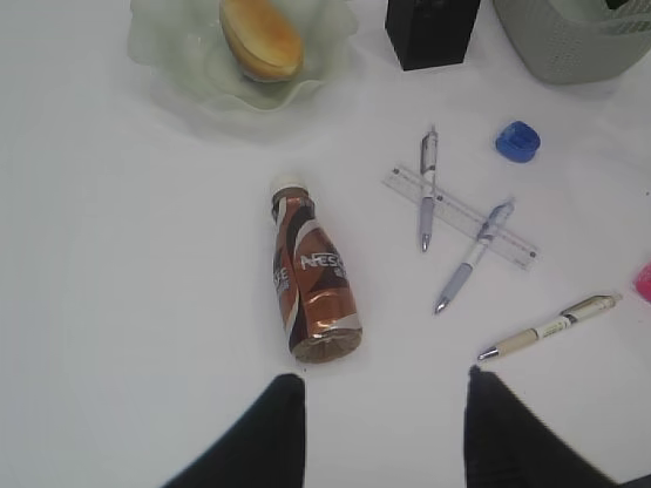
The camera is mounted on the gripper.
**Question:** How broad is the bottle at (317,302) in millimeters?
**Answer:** Approximately 53 millimeters.

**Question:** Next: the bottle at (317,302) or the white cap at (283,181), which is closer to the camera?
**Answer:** The bottle.

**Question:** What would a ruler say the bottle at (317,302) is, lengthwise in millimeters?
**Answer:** Approximately 165 millimeters.

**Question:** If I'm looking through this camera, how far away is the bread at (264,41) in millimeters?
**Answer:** Approximately 547 millimeters.

